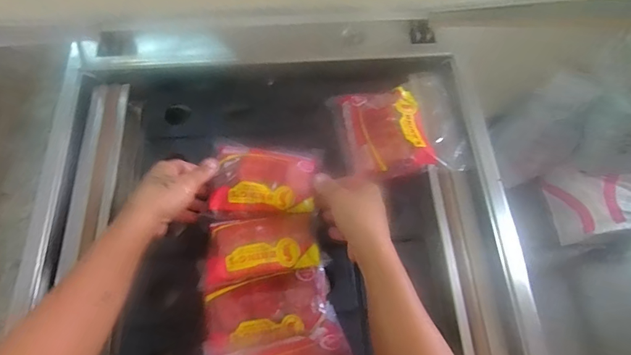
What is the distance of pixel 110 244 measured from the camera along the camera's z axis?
0.363 metres

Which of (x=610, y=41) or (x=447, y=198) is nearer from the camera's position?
(x=447, y=198)

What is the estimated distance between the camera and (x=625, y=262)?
123.5cm

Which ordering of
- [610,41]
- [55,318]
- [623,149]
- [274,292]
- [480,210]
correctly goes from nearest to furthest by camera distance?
[55,318] < [274,292] < [480,210] < [610,41] < [623,149]

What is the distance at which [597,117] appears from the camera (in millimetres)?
1084

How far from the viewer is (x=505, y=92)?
1.193 metres

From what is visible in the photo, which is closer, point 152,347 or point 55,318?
point 55,318

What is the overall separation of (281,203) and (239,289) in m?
0.109

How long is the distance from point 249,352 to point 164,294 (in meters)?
0.139

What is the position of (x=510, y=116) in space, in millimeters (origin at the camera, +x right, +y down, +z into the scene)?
(572, -176, 1217)

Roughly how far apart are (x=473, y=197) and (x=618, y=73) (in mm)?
758

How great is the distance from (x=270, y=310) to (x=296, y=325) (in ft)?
0.106

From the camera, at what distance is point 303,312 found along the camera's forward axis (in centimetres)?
43.1

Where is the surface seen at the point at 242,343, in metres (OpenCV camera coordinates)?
(-0.076, 0.173, 0.413)

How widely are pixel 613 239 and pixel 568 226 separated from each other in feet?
0.414

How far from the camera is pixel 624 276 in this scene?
49.12 inches

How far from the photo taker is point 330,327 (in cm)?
42.6

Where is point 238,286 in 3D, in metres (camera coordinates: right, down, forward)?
(-0.086, 0.120, 0.440)

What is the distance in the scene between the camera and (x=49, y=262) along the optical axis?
455mm

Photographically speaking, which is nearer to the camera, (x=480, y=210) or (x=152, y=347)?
(x=152, y=347)

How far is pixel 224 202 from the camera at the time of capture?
0.485 meters

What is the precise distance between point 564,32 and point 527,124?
26.4 centimetres

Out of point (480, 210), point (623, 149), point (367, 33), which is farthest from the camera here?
point (623, 149)
